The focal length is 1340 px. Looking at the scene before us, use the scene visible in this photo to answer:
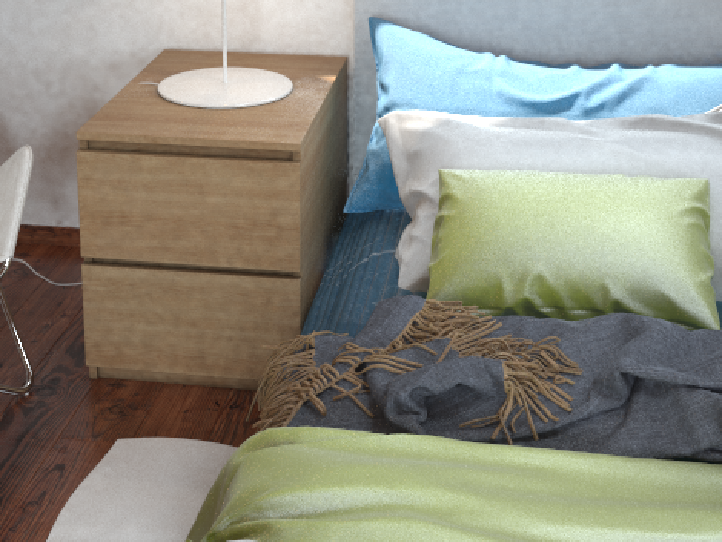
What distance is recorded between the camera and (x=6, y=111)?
318 centimetres

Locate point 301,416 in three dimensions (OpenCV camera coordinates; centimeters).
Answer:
(-9, 20, 201)

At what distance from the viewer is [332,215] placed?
9.54 feet

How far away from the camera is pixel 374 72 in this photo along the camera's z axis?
2.98 meters

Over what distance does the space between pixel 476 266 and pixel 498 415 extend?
39 cm

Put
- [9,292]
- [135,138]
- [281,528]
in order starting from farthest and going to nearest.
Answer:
[9,292] > [135,138] > [281,528]

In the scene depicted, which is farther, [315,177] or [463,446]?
[315,177]

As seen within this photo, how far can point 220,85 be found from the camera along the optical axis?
272cm

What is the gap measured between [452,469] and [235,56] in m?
1.50

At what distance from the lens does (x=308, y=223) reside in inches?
102

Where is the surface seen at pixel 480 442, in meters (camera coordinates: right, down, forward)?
(0.15, 0.21, 1.80)

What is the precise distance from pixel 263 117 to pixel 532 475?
1073mm

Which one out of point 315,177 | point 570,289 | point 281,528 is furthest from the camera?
point 315,177

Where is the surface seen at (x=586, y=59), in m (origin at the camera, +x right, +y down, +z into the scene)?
(0.49, -0.46, 2.90)

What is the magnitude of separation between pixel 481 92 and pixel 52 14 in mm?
1066

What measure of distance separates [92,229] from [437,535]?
1.20m

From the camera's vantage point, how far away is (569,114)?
8.69 ft

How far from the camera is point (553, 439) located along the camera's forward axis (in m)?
1.88

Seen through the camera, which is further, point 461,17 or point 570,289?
point 461,17

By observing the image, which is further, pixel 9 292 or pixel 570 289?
pixel 9 292

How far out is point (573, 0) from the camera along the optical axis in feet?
9.36

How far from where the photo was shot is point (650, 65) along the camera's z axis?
277 centimetres

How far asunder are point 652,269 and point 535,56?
2.79ft
